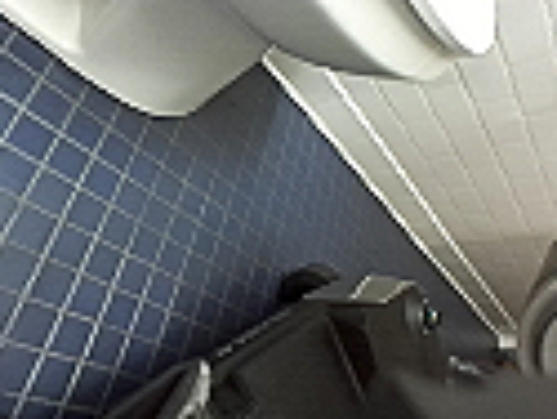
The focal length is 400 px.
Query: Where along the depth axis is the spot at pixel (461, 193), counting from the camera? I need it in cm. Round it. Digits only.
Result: 110
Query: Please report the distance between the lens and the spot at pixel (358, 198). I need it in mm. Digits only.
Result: 1107
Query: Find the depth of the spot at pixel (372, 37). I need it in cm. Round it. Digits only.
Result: 35
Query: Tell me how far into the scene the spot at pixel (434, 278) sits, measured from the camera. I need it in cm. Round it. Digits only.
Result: 143
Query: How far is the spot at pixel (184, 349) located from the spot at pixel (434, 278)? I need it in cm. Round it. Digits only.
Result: 106
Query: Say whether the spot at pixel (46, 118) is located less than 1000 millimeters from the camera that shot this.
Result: Yes.
